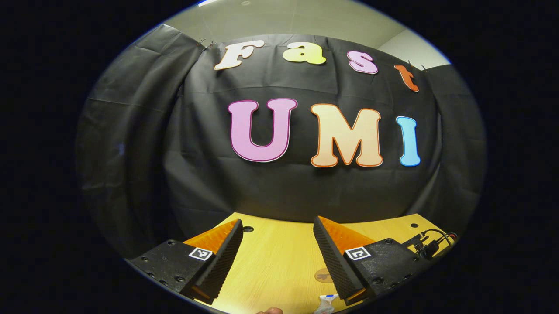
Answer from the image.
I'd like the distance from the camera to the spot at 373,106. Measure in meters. About 0.490 meters.
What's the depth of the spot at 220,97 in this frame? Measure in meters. About 0.603 meters.
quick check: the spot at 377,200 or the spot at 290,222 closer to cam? The spot at 377,200.
